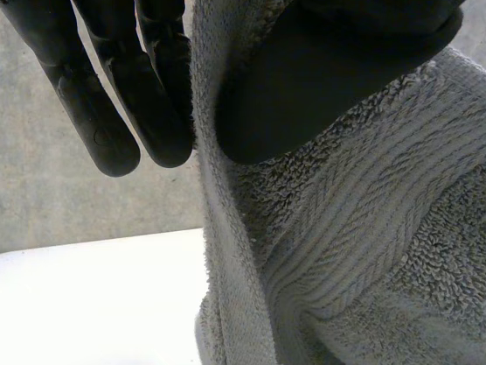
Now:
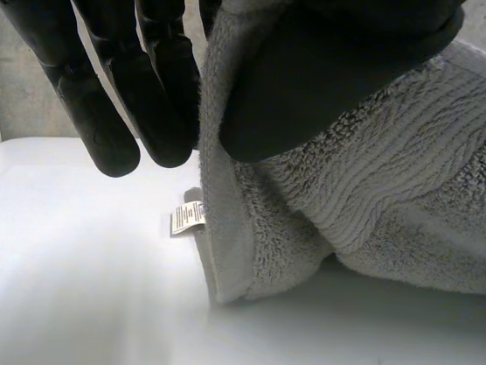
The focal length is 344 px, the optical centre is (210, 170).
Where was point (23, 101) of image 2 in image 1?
[0, 216]
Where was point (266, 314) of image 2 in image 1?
out of view
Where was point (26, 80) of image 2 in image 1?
[3, 195]
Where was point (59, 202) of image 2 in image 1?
[35, 328]
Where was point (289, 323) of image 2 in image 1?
out of view
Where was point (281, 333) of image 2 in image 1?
out of view
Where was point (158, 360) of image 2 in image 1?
out of view
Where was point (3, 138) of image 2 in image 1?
out of view
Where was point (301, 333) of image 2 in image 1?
out of view
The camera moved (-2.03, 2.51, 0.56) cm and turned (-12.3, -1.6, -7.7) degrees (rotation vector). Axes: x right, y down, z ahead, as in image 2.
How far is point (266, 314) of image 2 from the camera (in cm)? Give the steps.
In image 1: out of view, so can't triangulate
Depth ≈ 24.4 cm
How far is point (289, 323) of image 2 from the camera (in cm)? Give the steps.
In image 1: out of view, so can't triangulate
Depth ≈ 23.7 cm
